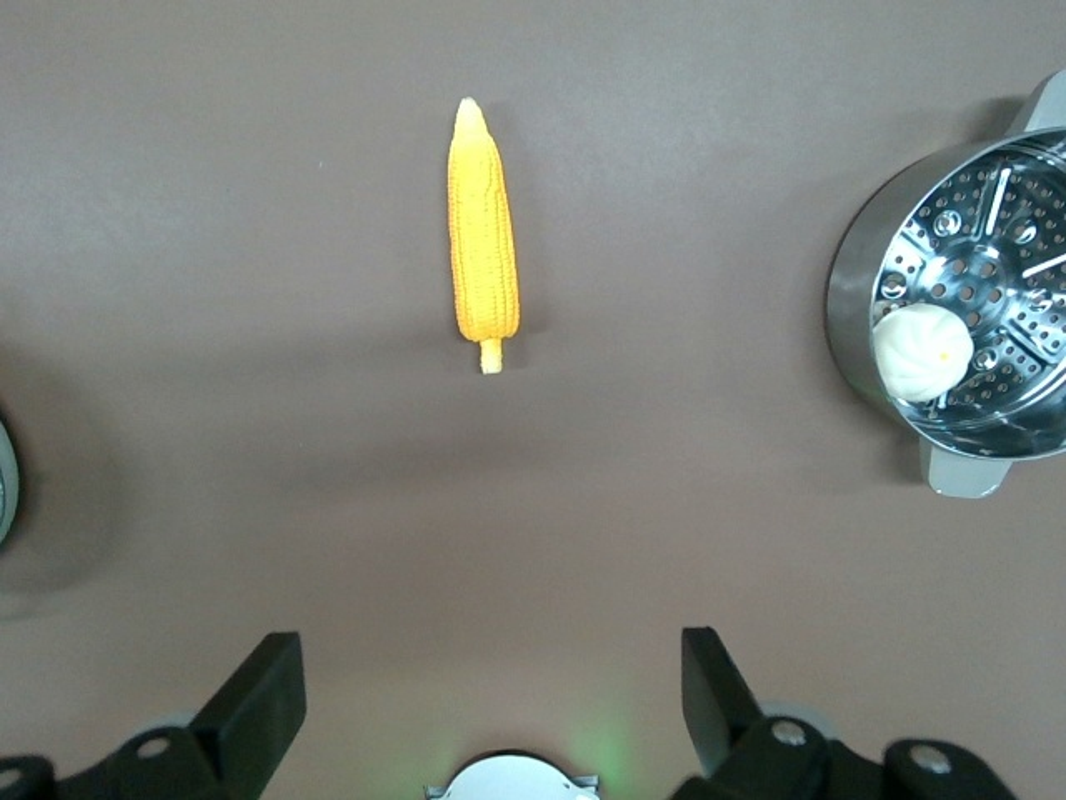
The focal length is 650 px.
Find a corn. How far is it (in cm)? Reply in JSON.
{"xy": [483, 227], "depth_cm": 48.7}
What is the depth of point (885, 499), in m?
0.581
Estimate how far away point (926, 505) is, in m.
0.582
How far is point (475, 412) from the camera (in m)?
0.568
